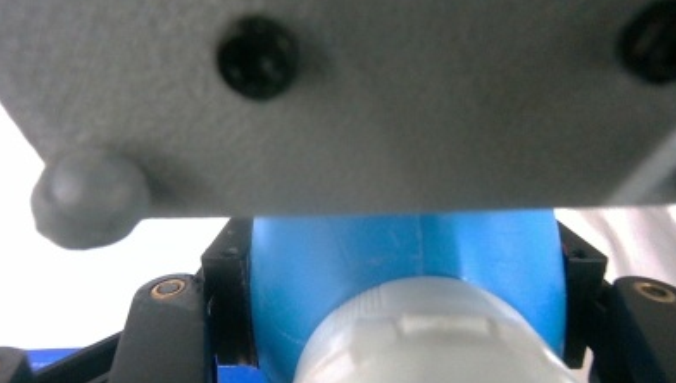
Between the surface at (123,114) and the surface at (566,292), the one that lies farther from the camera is the surface at (566,292).
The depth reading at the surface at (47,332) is 336 millimeters.
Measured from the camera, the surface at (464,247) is 65 millimeters away.
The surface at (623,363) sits 62 millimeters from the camera.
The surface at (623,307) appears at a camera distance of 64 millimeters.
